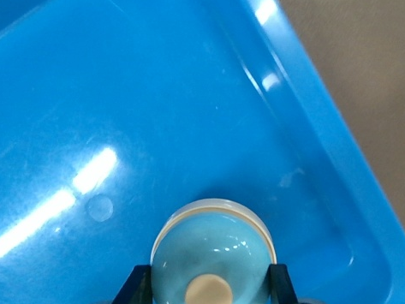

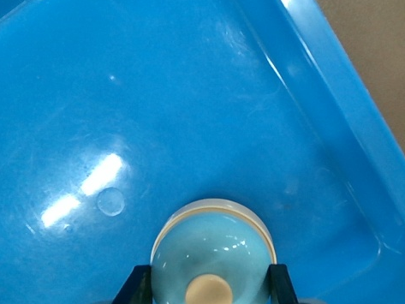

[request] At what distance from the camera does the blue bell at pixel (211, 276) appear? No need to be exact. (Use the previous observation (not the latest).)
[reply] ~5 in
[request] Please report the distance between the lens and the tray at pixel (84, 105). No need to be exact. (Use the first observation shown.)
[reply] ~8 in
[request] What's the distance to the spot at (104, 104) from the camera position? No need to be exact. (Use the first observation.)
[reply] ~7 in
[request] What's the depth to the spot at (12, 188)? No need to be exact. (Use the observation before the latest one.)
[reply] ~8 in
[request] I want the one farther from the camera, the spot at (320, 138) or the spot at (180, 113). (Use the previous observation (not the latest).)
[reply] the spot at (180, 113)
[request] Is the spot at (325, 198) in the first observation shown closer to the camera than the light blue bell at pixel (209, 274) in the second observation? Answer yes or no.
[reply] no
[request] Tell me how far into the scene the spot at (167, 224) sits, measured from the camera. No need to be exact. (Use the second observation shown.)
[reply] ~7 in
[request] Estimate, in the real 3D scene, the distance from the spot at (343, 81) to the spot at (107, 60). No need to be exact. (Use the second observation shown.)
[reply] ~5 in
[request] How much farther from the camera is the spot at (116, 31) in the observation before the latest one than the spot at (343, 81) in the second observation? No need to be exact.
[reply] 2 in
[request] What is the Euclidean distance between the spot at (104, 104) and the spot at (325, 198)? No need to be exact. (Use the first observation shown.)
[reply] ~5 in
